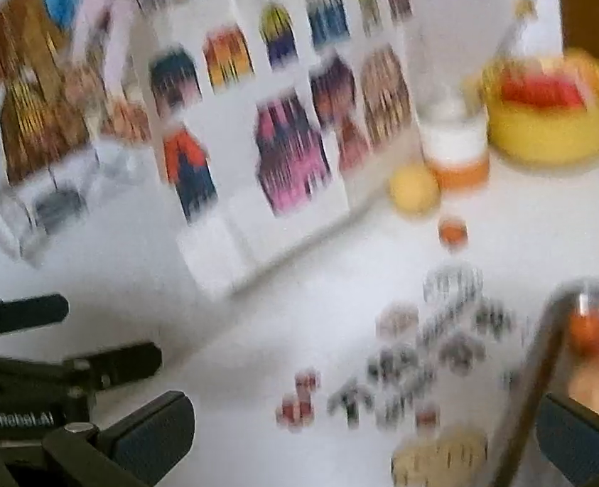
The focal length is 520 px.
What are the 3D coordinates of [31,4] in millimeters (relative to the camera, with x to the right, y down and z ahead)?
(-196, -170, 319)

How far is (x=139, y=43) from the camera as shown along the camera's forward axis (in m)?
0.386

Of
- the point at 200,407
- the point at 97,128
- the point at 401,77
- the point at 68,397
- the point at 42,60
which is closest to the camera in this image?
the point at 68,397

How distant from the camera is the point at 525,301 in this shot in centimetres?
45.0

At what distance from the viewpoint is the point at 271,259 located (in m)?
0.520

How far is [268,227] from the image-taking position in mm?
515

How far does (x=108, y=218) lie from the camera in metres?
0.419

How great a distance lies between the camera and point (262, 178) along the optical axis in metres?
0.498

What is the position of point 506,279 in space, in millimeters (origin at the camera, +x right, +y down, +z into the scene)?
(196, 33, 480)

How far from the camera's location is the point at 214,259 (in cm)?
48.6

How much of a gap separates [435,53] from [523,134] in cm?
14.4

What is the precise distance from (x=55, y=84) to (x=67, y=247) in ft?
0.423

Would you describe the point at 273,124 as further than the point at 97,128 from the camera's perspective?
Yes

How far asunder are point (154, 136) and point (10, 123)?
0.402 ft

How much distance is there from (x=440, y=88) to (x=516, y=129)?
0.110 metres

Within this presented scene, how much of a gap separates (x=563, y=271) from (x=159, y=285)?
0.378 m

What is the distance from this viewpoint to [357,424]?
1.287ft

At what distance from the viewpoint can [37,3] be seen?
12.68 inches

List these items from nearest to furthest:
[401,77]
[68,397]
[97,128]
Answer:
1. [68,397]
2. [97,128]
3. [401,77]

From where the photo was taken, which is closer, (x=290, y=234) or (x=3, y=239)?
(x=3, y=239)

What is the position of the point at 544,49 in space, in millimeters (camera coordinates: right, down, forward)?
(357, -296, 697)

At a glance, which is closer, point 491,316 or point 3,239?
point 3,239

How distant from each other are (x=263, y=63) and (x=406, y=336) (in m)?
0.271
